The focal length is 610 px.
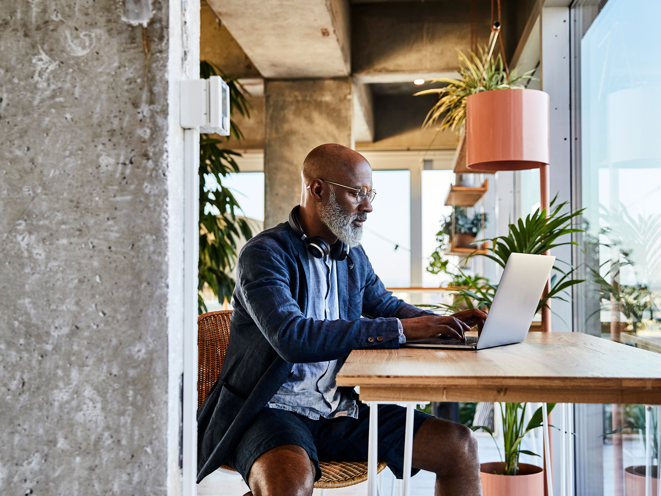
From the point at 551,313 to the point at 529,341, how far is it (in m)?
1.35

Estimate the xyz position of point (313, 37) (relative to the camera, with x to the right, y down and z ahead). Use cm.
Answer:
(-12, -146, 424)

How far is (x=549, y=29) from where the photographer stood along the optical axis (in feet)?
10.5

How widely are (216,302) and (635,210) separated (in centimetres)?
688

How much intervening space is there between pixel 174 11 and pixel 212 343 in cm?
110

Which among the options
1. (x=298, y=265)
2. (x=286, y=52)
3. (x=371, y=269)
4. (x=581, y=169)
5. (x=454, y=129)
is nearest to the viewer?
(x=298, y=265)

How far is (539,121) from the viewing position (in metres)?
2.42

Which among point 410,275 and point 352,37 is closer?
point 352,37

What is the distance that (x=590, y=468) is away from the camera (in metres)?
2.72

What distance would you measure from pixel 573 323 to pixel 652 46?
1.37m

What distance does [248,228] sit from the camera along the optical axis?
3796 millimetres

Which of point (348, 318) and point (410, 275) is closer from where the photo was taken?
point (348, 318)

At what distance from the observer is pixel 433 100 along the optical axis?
26.2ft

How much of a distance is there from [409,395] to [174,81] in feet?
2.38

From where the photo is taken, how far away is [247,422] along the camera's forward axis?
1.52m

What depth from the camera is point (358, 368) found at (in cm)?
118

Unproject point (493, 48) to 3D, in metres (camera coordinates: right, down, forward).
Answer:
(1.34, -1.63, 5.02)

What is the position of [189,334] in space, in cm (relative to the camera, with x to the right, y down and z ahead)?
(-28, 17, 119)

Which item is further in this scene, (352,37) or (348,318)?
(352,37)

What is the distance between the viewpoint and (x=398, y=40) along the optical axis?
200 inches

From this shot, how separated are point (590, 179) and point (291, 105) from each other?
9.61 ft

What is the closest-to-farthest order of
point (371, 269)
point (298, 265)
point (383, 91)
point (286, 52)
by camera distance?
point (298, 265) < point (371, 269) < point (286, 52) < point (383, 91)

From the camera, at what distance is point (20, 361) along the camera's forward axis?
1.13 meters
